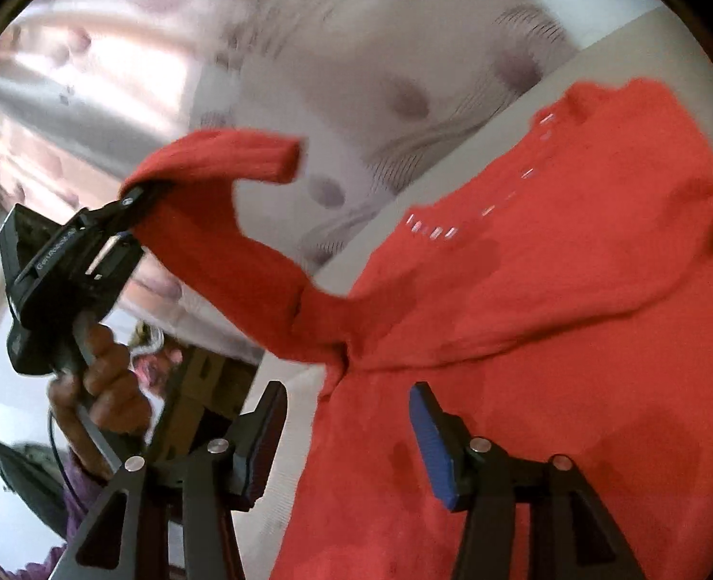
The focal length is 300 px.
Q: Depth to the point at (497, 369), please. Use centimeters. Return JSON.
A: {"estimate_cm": 14.7}
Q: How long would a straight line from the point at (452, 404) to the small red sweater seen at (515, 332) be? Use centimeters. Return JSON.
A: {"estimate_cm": 5.7}
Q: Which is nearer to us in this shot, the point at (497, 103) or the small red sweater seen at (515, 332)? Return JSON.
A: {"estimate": "small red sweater seen at (515, 332)"}
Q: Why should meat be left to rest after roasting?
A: Resting helps the meat keep its juices when it is cut.
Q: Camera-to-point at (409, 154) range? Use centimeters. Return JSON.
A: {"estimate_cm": 38.6}
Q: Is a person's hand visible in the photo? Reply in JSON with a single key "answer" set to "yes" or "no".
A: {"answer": "yes"}
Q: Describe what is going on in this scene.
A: A red garment is spread out on a light surface, with a pale patterned fabric behind it. On the left, a hand holds a black gripping tool that is lifting one end of a sleeve. The dark jaws of another gripper are at the bottom of the view.
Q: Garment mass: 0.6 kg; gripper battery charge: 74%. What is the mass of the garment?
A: 0.6 kg
